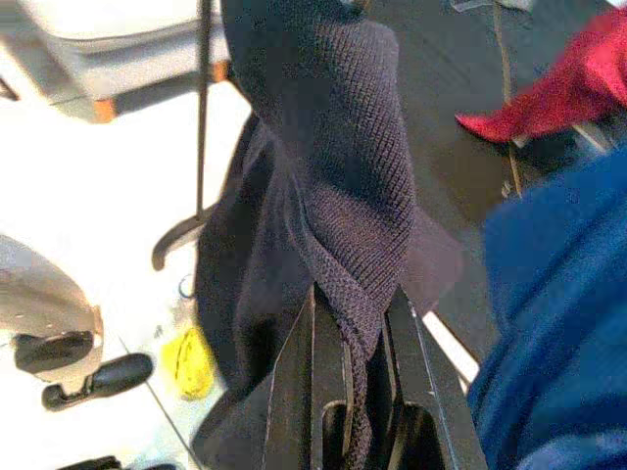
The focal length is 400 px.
Ranking the point at (621, 48) and the point at (359, 428) by distance from the camera, which comes out farther?
the point at (621, 48)
Ranking the point at (38, 329) and the point at (567, 114) by distance from the camera, which comes out farther?
the point at (567, 114)
Ranking the point at (368, 160) and the point at (9, 404) by distance from the camera, which comes out farther?
the point at (9, 404)
How far away from the viewer does the point at (311, 356) sit, in inches?
2.7in
I'd like to know the distance between the point at (311, 356) and the point at (38, 329). Use inches.
19.0in
